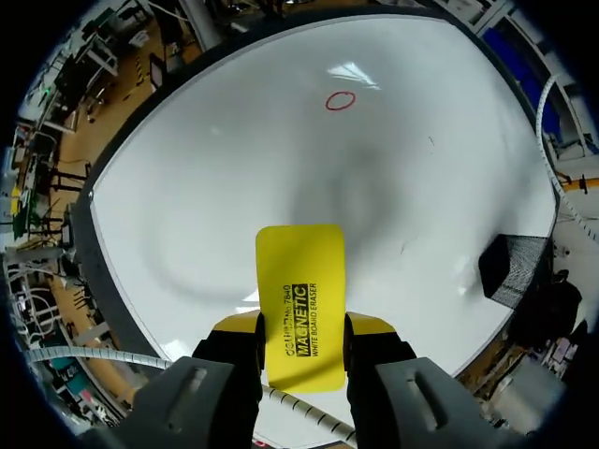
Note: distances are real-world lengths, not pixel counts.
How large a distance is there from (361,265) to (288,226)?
107mm

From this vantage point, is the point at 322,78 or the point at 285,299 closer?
the point at 285,299

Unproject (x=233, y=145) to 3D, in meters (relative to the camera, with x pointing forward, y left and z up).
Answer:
(0.175, 0.070, 0.083)

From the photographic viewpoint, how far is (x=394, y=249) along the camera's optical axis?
7.00 inches

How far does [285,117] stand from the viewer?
0.17 m

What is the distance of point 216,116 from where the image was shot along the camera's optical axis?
17.5 centimetres

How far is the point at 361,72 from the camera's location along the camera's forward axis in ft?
0.57

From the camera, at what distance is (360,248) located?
0.583 ft

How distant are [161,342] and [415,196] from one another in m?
0.36

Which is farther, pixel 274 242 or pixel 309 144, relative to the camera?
pixel 309 144

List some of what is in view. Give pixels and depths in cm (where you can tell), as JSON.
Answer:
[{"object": "holder", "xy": [512, 271]}, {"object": "eraser", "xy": [300, 299], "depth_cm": 9.3}]

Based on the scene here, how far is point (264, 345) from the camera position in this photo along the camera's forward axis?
8.5 cm

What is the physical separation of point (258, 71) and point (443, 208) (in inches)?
10.30

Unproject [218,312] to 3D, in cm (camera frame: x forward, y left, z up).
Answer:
(18.0, 9.0, -8.8)

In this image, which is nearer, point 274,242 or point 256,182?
point 274,242

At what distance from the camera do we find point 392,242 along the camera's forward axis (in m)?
0.18

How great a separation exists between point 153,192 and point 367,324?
24.0cm

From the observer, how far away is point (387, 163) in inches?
6.91
